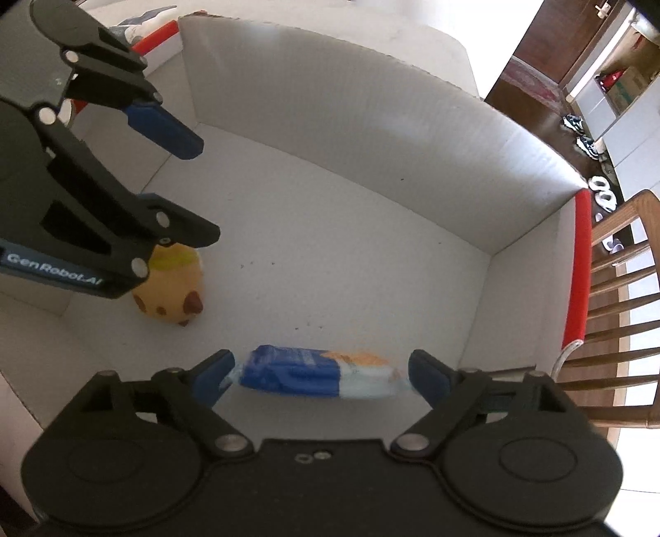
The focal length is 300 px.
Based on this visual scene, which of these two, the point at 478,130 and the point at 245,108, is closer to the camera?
the point at 478,130

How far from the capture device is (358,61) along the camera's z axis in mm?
122

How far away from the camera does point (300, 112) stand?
0.17 m

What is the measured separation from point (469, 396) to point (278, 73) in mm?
178

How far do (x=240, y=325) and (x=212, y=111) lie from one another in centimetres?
15.5

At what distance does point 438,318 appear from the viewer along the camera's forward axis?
185mm

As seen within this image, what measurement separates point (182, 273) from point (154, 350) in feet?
0.18

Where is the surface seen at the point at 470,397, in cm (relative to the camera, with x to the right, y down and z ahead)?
(4.1, 3.2, 7.2)

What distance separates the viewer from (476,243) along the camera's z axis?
0.644ft

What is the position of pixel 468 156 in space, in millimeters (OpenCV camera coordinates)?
(80, -68, 143)

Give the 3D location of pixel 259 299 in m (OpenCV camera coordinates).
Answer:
(-0.036, 0.011, 0.180)

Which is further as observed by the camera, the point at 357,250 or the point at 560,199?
the point at 357,250

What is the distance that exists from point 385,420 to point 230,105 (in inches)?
9.03

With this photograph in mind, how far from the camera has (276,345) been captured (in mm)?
174

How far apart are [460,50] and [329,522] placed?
461 mm

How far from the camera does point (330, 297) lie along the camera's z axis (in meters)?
0.18

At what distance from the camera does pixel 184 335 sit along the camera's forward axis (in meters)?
0.17

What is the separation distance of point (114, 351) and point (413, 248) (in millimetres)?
208

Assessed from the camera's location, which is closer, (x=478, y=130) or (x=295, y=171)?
(x=478, y=130)

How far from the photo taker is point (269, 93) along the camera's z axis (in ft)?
0.53

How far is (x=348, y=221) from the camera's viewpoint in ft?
0.64
